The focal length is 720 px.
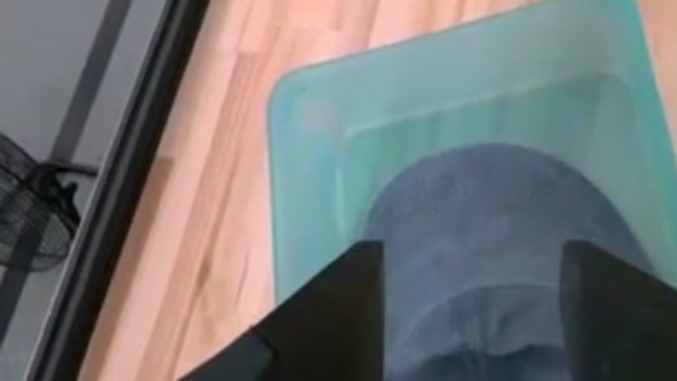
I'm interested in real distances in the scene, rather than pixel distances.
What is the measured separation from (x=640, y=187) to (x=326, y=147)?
0.593ft

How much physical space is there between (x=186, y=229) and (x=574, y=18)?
10.44 inches

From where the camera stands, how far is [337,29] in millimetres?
458

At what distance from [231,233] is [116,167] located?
0.095m

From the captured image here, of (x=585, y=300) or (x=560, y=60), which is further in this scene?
(x=560, y=60)

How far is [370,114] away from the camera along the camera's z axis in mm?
423

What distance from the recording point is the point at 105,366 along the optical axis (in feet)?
1.501

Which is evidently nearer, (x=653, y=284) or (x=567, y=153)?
(x=653, y=284)

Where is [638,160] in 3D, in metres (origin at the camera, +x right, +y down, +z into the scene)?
(0.153, -0.015, 0.352)

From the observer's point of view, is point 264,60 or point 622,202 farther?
point 264,60

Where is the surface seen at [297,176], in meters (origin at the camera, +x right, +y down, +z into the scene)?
(-0.023, -0.009, 0.431)

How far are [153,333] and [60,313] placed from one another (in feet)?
0.204

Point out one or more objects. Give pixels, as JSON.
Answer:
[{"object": "hat", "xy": [494, 258]}]

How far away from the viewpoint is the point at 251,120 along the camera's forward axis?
466 millimetres

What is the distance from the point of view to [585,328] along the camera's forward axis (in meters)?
0.093

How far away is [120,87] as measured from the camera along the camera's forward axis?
1801 millimetres

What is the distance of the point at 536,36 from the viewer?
383 millimetres

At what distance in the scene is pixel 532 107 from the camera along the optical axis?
384mm
